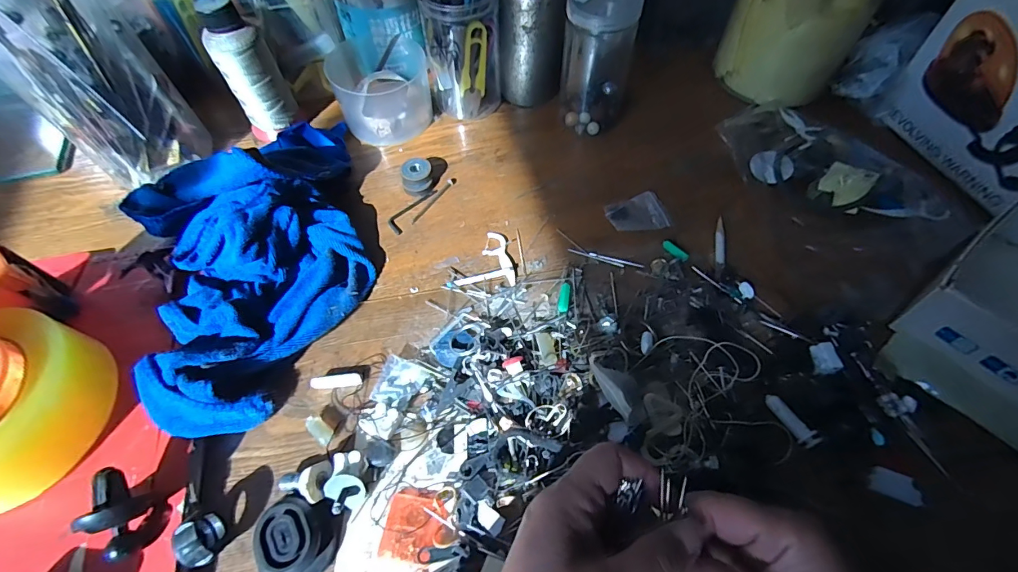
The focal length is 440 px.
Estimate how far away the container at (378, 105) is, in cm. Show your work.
Edge pixels: (371, 42), (371, 145)
Physical size ≈ 10.9 cm
Apparent size = 145 - 42 = 103 px
Distance = focal length * physical size / apparent size = 440 * 10.9 / 103 = 46.6 cm
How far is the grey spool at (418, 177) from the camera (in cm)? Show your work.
Edge pixels: (416, 158), (416, 195)
Physical size ≈ 3.6 cm
Apparent size = 195 - 158 = 37 px
Distance = focal length * physical size / apparent size = 440 * 3.6 / 37 = 42.8 cm
